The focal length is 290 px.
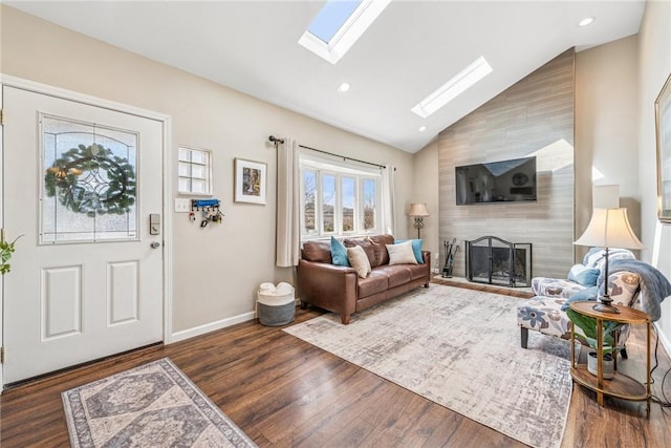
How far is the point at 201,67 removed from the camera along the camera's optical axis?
272 cm

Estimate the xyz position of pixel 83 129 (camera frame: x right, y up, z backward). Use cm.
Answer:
(-194, 73, -219)

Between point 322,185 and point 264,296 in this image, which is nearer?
point 264,296

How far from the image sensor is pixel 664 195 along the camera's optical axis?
97.2 inches

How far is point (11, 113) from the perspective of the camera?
192 cm

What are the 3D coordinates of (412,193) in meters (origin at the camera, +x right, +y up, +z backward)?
(1.65, 0.65, -6.12)

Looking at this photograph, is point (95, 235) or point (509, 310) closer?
point (95, 235)

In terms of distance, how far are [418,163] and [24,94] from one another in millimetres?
5724

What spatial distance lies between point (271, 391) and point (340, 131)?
361 centimetres

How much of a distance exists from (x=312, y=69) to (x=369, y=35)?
2.22ft

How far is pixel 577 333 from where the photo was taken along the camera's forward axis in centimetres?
210

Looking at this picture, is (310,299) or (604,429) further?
(310,299)

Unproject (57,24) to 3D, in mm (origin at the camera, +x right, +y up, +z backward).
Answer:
(-2026, 1450, -2076)

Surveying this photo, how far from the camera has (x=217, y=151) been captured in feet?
9.64

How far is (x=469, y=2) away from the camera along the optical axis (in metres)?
2.90

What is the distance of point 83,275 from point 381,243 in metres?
3.53

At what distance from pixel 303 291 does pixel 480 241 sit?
344 centimetres

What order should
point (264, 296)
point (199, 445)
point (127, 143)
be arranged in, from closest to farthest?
point (199, 445), point (127, 143), point (264, 296)

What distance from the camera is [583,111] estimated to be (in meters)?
4.34

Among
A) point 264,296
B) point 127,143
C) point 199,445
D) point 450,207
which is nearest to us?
point 199,445

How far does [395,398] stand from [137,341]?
86.2 inches

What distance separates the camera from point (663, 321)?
2617mm

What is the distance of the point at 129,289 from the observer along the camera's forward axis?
2422mm
